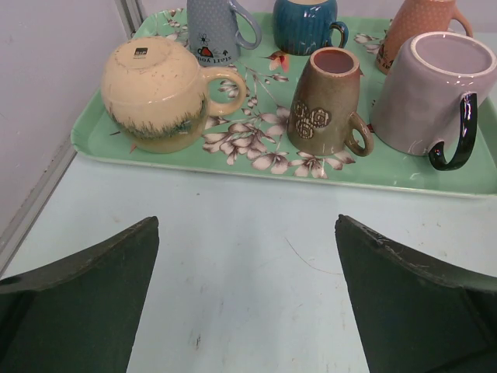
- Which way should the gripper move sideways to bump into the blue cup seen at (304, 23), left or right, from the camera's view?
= right
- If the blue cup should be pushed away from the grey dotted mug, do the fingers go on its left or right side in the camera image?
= left
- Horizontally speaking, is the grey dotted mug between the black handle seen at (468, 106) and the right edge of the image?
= no
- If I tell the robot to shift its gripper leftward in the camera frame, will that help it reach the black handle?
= no
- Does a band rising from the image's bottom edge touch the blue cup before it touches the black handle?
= no
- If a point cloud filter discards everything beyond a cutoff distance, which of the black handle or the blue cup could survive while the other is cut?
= the black handle
